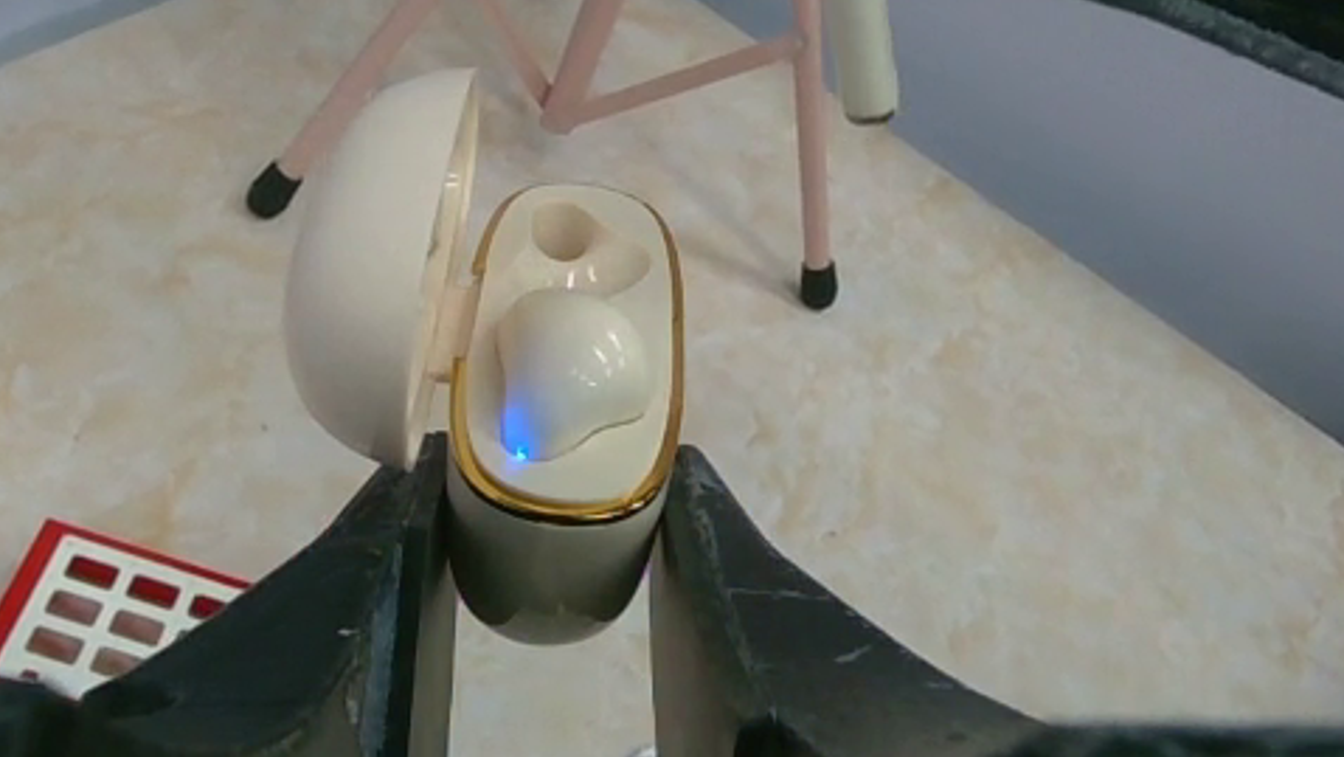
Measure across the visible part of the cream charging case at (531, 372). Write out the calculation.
Real span: about 4.9 cm
Endpoints: (340, 139), (655, 522)
Span in the image = sqrt((655 - 340)^2 + (522 - 139)^2) = 496 px
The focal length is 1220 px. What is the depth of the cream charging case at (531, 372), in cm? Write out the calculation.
Depth = focal length * real span / span in the image = 1220 * 4.9 / 496 = 12.1 cm
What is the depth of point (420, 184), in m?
0.12
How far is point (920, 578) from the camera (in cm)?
56.1
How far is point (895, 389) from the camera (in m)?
0.64
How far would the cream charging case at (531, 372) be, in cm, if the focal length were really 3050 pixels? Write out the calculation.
Depth = focal length * real span / span in the image = 3050 * 4.9 / 496 = 30.1 cm
